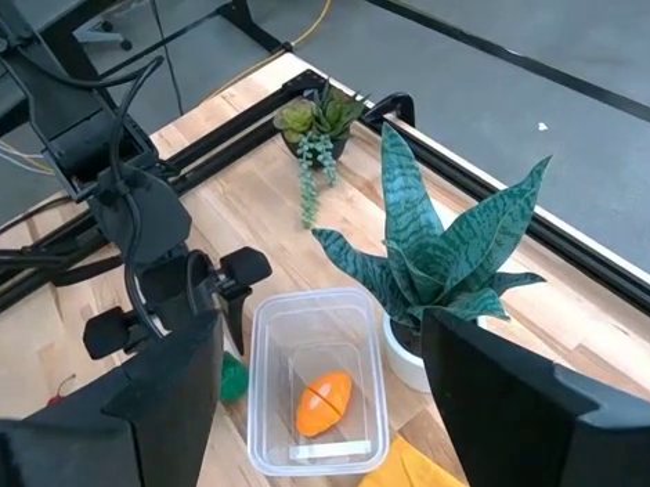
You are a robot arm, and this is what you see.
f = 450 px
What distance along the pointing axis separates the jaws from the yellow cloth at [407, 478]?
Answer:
Along the tool axis, the yellow cloth at [407, 478] sits beyond the tool tip by 21.4 centimeters.
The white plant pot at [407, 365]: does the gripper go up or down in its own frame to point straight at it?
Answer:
In the gripper's own frame, pointing straight at the white plant pot at [407, 365] requires the gripper to move down.
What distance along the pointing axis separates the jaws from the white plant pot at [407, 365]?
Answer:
Along the tool axis, the white plant pot at [407, 365] sits beyond the tool tip by 26.4 centimeters.
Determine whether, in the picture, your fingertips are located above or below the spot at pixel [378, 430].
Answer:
The fingertips appear above the spot at pixel [378, 430] in the picture.
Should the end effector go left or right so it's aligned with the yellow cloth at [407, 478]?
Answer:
To line up with the yellow cloth at [407, 478], the gripper must shift right.
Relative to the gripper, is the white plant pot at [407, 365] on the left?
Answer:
No.
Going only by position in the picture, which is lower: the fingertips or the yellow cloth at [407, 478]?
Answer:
In the picture, the yellow cloth at [407, 478] appears lower than the fingertips.
